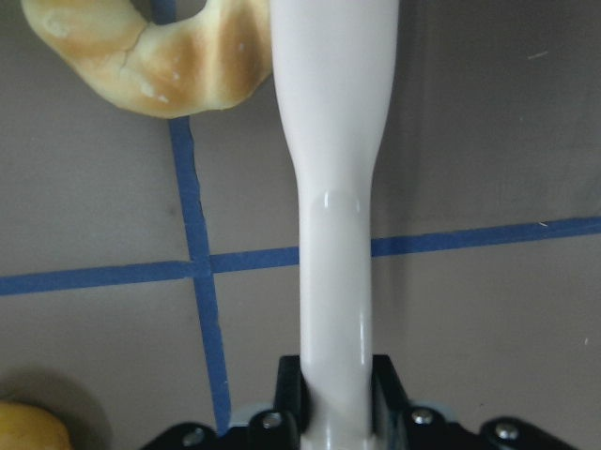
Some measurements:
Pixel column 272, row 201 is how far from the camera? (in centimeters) roughly 20.7 cm
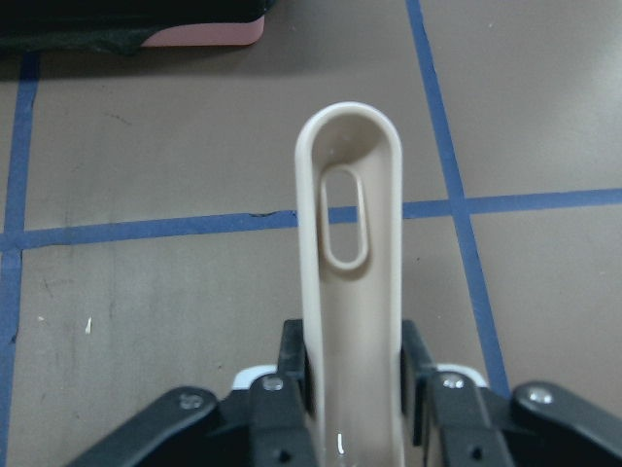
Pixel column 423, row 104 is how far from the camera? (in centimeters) roughly 27.9 cm
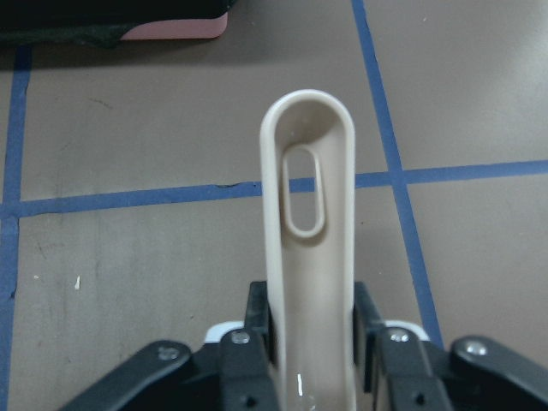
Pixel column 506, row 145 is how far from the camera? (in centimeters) roughly 27.7 cm
